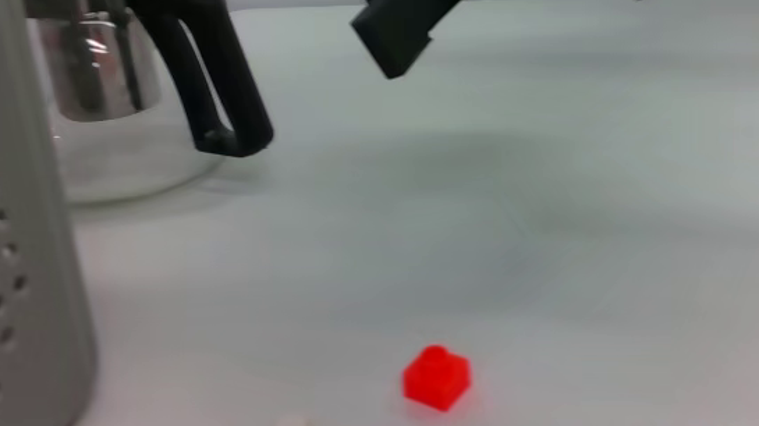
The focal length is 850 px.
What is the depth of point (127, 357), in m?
0.30
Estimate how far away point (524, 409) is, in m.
0.26
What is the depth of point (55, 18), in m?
0.40
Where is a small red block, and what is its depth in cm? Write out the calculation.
Position in the image: (436, 377)
Edges: (409, 365), (466, 393)
Apparent span = sqrt((466 - 409)^2 + (393 - 365)^2) = 64 px
True span: about 2.0 cm
Distance = focal length * true span / apparent span = 850 * 2.0 / 64 = 26.6 cm
